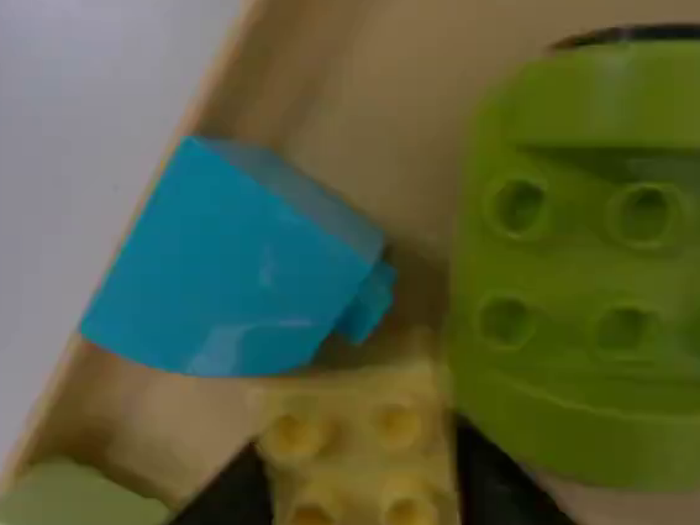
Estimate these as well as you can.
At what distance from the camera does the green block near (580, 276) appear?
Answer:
Measured from the camera, the green block near (580, 276) is 6.4 cm away.
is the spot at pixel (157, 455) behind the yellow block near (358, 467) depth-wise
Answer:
Yes.
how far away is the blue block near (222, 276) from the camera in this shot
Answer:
The distance between the camera and the blue block near (222, 276) comes out to 6.5 cm.
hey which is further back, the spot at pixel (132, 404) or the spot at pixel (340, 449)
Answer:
Seen from the camera, of the spot at pixel (132, 404) and the spot at pixel (340, 449) the further one is the spot at pixel (132, 404).
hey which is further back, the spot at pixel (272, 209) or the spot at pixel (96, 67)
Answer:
Ranking the spot at pixel (272, 209) and the spot at pixel (96, 67) by depth, the farther comes out as the spot at pixel (96, 67).
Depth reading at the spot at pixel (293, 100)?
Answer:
The spot at pixel (293, 100) appears at a camera distance of 9.1 cm.
